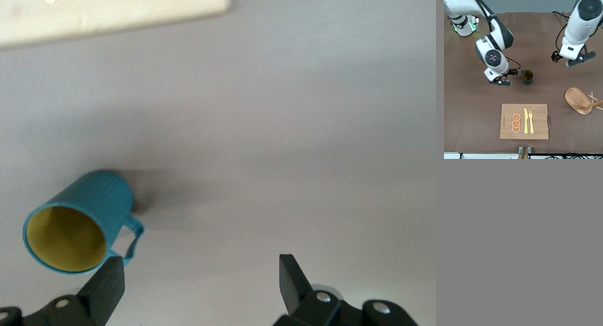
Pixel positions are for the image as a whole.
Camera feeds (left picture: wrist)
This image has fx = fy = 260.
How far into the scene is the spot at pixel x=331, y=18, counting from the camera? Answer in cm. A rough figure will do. 28
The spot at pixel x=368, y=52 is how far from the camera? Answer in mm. 292
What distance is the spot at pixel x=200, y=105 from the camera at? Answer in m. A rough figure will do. 0.31
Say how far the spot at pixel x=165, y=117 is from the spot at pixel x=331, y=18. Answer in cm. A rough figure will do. 21
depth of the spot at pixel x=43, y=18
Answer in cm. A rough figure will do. 27
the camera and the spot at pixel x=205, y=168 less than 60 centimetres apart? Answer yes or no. yes
